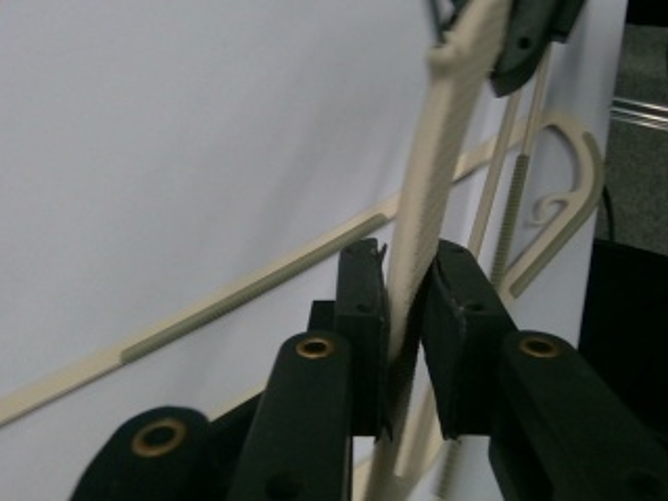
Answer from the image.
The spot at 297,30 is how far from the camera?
approx. 34.6cm

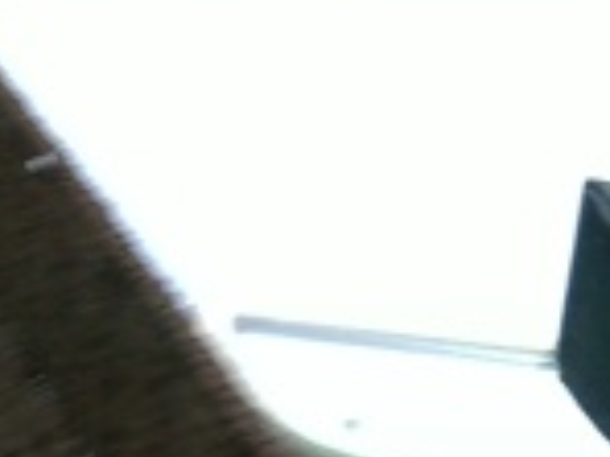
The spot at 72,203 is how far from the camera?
approx. 21.0cm

